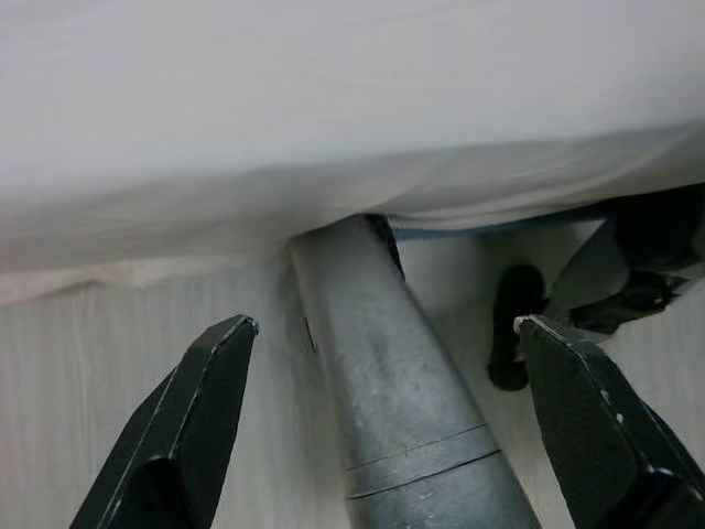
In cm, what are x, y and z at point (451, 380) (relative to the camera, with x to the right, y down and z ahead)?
(4.3, 5.3, 20.0)

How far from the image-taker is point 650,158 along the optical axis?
0.773 ft

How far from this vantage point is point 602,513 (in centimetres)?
7.4

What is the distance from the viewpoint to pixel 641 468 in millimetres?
66

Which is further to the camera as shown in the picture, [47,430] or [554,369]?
[47,430]

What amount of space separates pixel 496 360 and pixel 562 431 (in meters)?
0.61

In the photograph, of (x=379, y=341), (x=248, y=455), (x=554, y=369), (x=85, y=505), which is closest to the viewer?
(x=85, y=505)

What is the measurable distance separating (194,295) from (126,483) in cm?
66.8

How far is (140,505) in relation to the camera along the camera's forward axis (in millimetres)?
64

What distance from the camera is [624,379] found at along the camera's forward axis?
0.08 meters

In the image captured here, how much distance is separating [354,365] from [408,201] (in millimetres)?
97

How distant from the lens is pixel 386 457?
182 millimetres

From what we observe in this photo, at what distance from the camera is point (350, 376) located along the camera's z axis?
0.21 metres

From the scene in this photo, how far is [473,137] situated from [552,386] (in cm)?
15.0

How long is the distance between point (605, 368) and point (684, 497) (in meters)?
0.02

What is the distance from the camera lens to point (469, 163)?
225mm

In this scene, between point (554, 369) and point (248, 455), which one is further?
point (248, 455)

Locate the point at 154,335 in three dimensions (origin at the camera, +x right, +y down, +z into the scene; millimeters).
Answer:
(-310, 113, 692)

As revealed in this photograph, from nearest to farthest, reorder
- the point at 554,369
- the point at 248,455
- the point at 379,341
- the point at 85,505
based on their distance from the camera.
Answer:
the point at 85,505
the point at 554,369
the point at 379,341
the point at 248,455

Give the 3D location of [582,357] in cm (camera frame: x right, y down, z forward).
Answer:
(4.3, 1.8, 8.4)

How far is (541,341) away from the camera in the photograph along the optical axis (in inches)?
3.96

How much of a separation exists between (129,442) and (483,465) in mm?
147
